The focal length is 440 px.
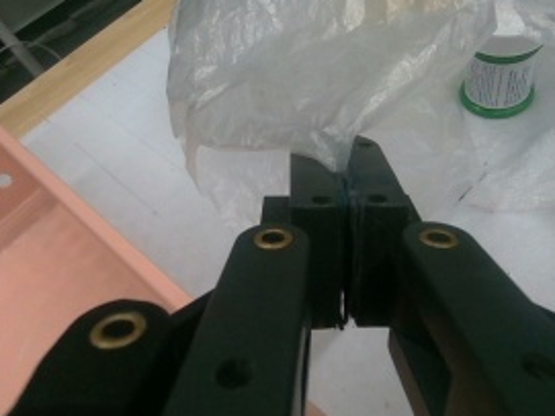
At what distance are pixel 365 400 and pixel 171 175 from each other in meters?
0.171

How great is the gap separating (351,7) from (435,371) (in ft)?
0.322

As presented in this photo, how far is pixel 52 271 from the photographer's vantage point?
256 millimetres

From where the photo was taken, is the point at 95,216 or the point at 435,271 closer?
the point at 435,271

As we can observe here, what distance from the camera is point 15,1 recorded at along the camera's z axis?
4.532 ft

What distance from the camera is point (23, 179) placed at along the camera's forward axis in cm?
28.3

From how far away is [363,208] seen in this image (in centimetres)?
8.6

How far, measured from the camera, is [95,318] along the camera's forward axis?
0.210 feet

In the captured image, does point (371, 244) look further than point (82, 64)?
No

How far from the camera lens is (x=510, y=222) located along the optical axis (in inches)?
7.81

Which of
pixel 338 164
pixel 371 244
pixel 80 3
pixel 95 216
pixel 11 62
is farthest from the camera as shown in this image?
pixel 80 3

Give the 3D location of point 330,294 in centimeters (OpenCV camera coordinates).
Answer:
(1.1, 1.7, 9.0)

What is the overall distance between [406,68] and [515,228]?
0.115m

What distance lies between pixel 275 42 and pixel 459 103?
0.522ft

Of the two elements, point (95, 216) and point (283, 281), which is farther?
point (95, 216)

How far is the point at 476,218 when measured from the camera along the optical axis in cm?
20.4

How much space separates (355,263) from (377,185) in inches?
0.69

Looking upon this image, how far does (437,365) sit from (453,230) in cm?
2.4

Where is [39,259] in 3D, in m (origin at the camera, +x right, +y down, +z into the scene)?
(-0.135, 0.029, 0.263)

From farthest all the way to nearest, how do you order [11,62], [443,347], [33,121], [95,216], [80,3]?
[80,3], [11,62], [33,121], [95,216], [443,347]

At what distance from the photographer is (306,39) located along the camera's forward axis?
12.3cm

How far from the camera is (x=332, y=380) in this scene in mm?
183

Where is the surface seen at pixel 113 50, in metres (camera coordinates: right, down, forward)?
(-0.147, -0.142, 0.406)
